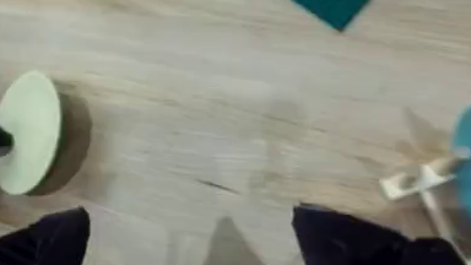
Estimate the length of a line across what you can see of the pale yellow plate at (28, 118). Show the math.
Physical span ≈ 11.3 cm
Opposite edges: (25, 192), (31, 72)
Span in pixels = √((31 − 25)² + (192 − 72)²) = 120 px
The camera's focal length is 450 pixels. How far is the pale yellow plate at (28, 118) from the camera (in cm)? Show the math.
Depth = focal length × physical span / span in pixels = 450 × 11.3 / 120 = 42.4 cm
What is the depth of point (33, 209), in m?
0.42
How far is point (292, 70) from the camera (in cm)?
36.1
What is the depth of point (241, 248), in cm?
35.3
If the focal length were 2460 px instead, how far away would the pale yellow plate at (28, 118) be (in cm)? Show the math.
Depth = focal length × physical span / span in pixels = 2460 × 11.3 / 120 = 231.7 cm
